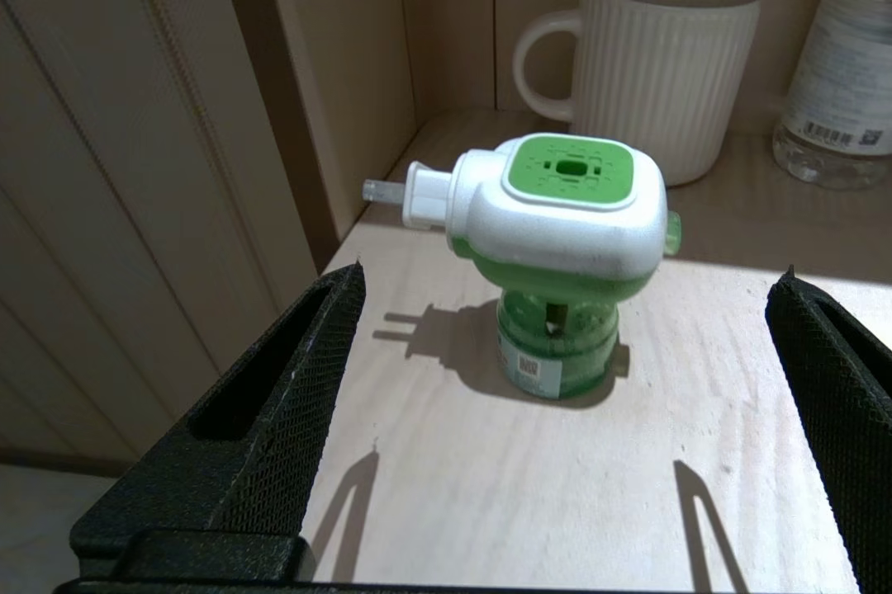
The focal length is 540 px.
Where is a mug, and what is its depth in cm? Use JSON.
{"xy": [660, 54], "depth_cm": 25.5}
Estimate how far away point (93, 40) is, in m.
0.43
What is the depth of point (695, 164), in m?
0.30
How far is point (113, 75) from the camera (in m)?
0.45
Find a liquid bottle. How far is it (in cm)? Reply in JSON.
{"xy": [884, 42], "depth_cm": 25.4}
